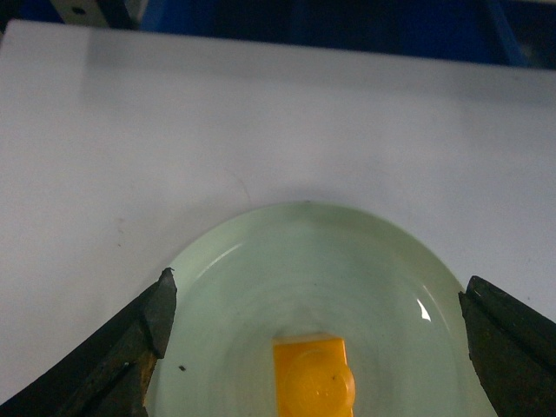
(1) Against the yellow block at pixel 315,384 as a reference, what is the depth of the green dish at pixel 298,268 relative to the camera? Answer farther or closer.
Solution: farther
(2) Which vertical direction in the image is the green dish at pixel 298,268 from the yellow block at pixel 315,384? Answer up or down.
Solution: up
